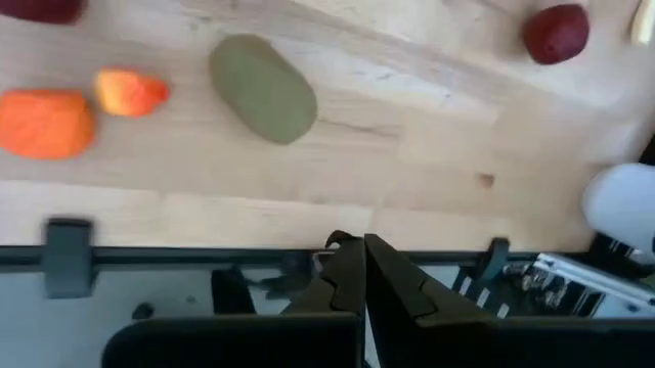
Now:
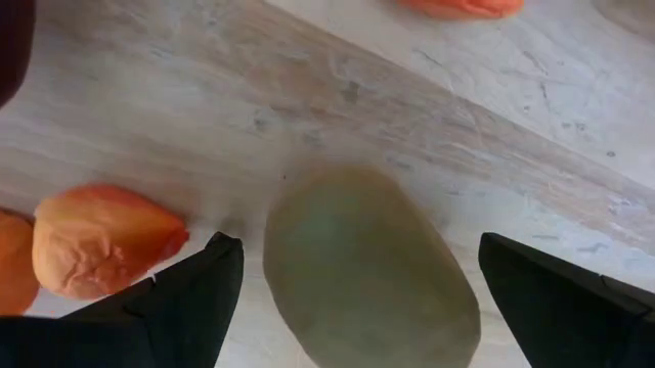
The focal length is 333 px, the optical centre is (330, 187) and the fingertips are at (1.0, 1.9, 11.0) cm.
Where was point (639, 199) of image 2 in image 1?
[396, 46]
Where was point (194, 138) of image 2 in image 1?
[160, 38]
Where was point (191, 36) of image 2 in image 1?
out of view
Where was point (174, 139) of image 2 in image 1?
[149, 39]
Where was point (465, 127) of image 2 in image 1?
[295, 15]
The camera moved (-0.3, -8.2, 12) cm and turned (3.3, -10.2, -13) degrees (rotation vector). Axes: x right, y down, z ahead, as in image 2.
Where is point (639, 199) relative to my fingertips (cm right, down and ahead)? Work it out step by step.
Same point in image 1: (396, 46)
Lens distortion: small
Without the rotation = (396, 46) rotated by (-3.3, 10.2, 13) degrees = (488, 86)
Shift in x = 488 − 639 = -151 px
Pixels from centre = 488 − 330 = 158 px
Depth = (focal length × move right − pixels from centre × move ahead) ÷ shift = (333 × (-0.3) − 158 × 12) ÷ (-151) = (-99.9 − 1896) ÷ (-151) = -1995.9 ÷ (-151) = 13.2 cm
Right of the camera ≈ 12.5 cm
Down from the camera ≈ 0.5 cm
From the fingertips = (right, down, depth) − fingertips = (12.5, 0.5, 13.2) − (1.0, 1.9, 11.0) = (11.5, -1.4, 2.2) cm
Between the fingers? no
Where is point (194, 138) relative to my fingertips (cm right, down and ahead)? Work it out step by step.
Same point in image 1: (160, 38)
Lens distortion: small
Without the rotation = (160, 38) rotated by (-3.3, 10.2, 13) degrees = (263, 44)
Shift in y = 44 − 138 = -94 px
Pixels from centre = 44 − 187 = -143 px
Depth = (focal length × move down − pixels from centre × move ahead) ÷ shift = (333 × (-8.2) − (-143) × 12) ÷ (-94) = (-2730.6 − (-1716)) ÷ (-94) = -1014.6 ÷ (-94) = 10.8 cm
Right of the camera = (x − centre x) × depth ÷ focal length = (194 − 330) × 10.8 ÷ 333 = -4.4 cm
Down from the camera = (y − centre y) × depth ÷ focal length = (138 − 187) × 10.8 ÷ 333 = -1.6 cm
From the fingertips = (right, down, depth) − fingertips = (-4.4, -1.6, 10.8) − (1.0, 1.9, 11.0) = (-5.4, -3.5, -0.2) cm
Between the fingers? no
